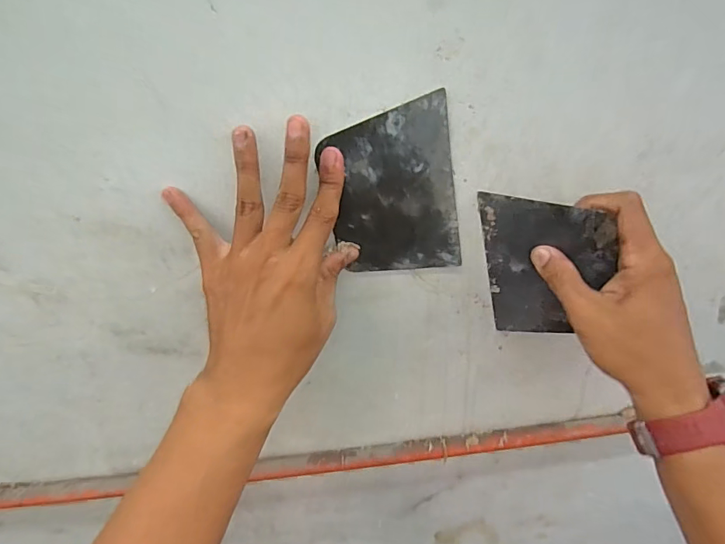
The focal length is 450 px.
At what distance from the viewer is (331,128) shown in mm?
318

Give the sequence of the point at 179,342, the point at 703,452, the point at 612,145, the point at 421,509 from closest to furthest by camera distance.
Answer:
the point at 703,452 → the point at 612,145 → the point at 179,342 → the point at 421,509

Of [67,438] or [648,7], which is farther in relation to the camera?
[67,438]

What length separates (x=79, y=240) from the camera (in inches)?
13.52

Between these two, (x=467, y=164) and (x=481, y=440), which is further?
(x=481, y=440)

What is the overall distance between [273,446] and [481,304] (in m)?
0.275

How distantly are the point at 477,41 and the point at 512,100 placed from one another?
0.048 metres

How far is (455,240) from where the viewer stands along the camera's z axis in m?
0.375

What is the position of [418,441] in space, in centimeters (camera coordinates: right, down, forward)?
(6.4, 19.1, 51.3)

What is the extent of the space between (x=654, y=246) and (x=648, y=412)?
110 millimetres

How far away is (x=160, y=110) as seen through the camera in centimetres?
30.4

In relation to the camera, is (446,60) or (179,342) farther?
(179,342)

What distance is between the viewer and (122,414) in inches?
17.62

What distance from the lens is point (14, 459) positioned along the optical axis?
479 millimetres

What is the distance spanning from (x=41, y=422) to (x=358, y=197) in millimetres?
389

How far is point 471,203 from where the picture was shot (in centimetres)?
36.0

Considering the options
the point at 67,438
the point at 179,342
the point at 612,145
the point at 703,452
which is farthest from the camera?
the point at 67,438

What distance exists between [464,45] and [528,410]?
38.8cm

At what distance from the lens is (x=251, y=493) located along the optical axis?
540mm

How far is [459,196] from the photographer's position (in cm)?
35.6

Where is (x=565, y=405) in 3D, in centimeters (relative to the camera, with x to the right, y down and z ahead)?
(22.9, 15.0, 51.2)

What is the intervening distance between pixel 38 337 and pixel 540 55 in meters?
0.459

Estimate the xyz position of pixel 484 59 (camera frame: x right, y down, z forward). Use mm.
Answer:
(82, -142, 303)
